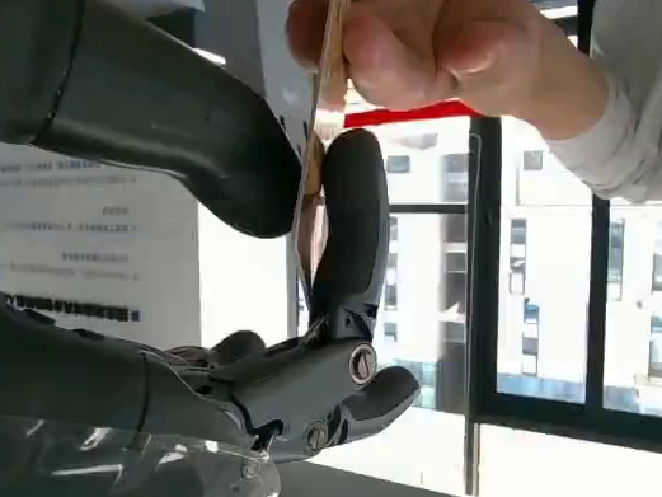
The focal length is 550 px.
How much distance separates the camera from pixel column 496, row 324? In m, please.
Close to 3.31m.

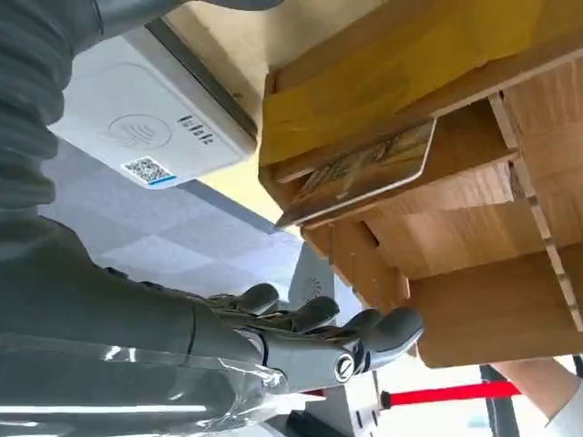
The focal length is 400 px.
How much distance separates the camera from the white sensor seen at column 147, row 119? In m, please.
Close to 0.20m.

